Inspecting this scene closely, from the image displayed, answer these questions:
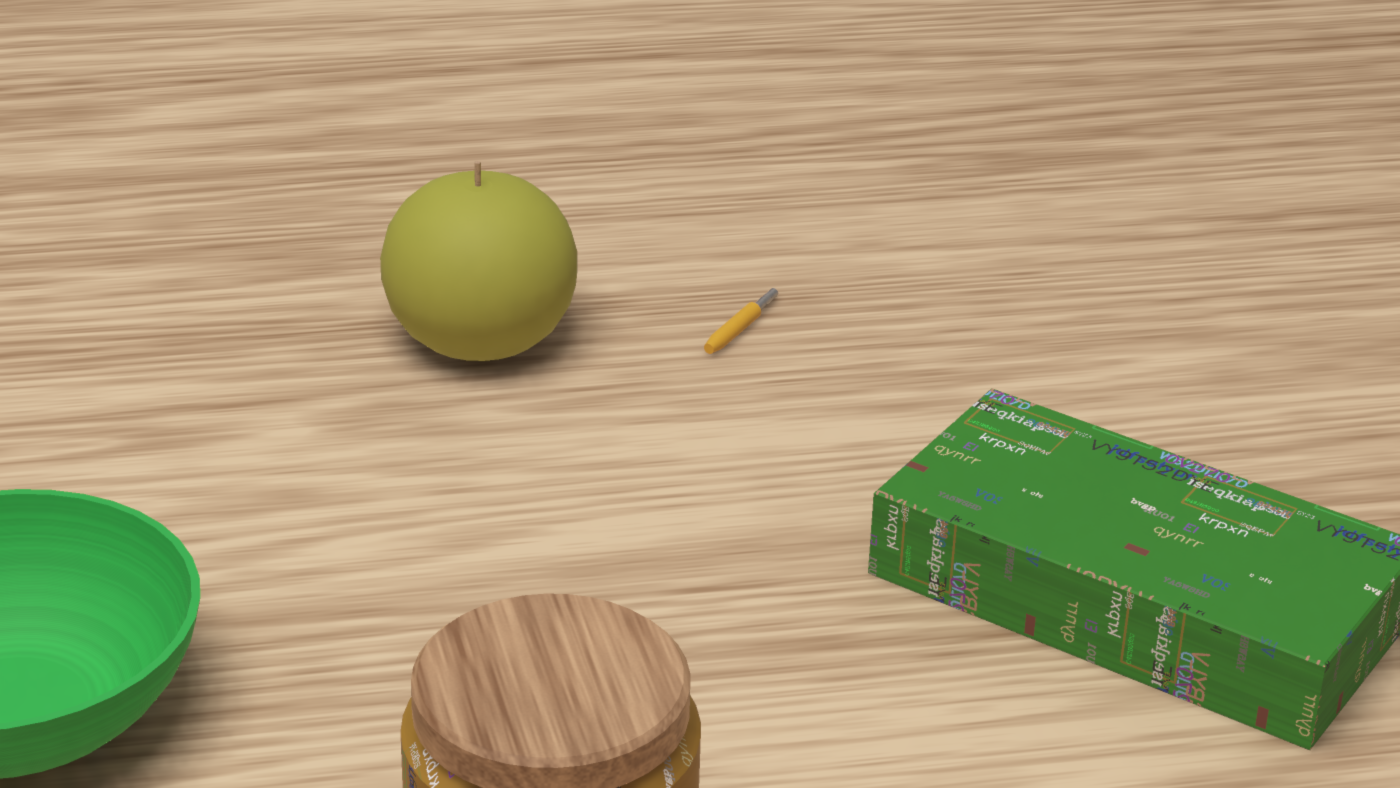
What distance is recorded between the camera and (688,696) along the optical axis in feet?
2.694

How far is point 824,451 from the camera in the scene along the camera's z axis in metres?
1.109

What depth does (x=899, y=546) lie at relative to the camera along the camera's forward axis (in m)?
1.025

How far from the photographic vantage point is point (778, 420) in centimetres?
112.7

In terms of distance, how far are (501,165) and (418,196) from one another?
0.171 metres

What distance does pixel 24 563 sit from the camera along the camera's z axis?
39.10 inches

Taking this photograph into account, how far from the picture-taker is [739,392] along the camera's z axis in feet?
3.752

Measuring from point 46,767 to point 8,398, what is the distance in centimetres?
25.3

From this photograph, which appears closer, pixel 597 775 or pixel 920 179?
pixel 597 775

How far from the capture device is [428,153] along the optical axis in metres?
1.311

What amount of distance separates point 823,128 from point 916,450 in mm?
275

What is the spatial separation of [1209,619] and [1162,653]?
0.082 ft

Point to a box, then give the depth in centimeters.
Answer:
(1144,564), 98.7 centimeters

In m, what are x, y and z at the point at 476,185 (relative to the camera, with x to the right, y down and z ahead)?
(-0.089, -0.083, 1.130)

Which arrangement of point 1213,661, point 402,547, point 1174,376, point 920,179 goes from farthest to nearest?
point 920,179
point 1174,376
point 402,547
point 1213,661

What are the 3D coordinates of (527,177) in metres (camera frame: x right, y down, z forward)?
(-0.078, -0.098, 1.293)

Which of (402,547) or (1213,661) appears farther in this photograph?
(402,547)

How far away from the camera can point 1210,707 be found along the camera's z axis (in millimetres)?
977
